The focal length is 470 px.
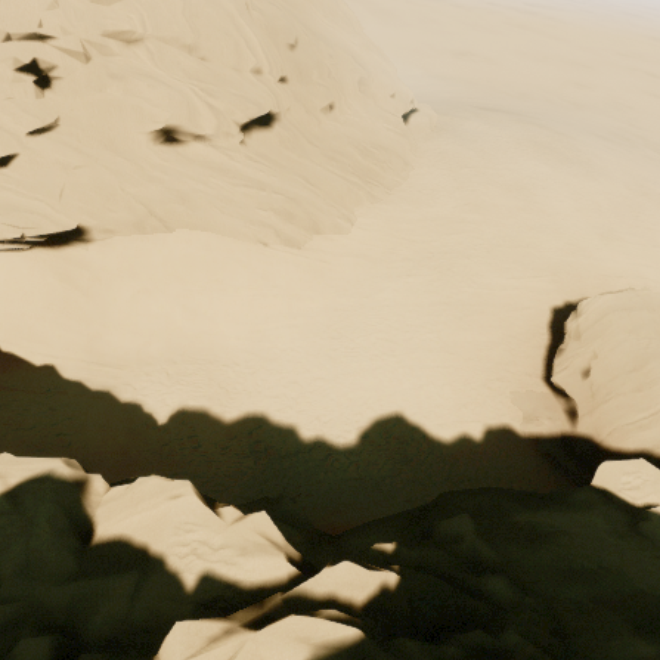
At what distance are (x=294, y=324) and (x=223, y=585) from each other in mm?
18775

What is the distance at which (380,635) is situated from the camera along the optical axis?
21.2ft

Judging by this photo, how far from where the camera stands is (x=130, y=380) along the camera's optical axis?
2206cm

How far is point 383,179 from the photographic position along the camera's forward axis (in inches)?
1282

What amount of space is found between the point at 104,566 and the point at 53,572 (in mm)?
746

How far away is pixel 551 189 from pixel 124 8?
30.0 meters

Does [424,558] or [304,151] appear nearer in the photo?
[424,558]

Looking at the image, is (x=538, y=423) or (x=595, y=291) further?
(x=595, y=291)

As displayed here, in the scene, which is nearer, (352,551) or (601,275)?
(352,551)

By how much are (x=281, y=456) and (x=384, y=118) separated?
2523 cm

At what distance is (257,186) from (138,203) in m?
6.21

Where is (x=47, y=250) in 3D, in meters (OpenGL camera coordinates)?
(-12.49, 3.51, -22.07)

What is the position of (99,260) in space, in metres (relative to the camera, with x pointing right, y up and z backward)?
(-10.73, 3.22, -23.05)

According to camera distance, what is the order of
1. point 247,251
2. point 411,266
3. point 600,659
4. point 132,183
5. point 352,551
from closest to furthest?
point 600,659 → point 352,551 → point 132,183 → point 247,251 → point 411,266

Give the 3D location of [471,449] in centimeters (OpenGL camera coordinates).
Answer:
(689, -581, -2228)

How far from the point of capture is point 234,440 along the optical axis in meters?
21.3

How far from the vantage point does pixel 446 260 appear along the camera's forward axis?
28963 mm

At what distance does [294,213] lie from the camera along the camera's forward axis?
26954 millimetres

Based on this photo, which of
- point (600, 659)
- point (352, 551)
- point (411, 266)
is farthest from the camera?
point (411, 266)

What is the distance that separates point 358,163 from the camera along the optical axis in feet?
104

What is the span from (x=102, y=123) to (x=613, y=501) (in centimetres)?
2528

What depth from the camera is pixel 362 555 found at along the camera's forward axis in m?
8.61

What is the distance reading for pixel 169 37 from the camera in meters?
23.1
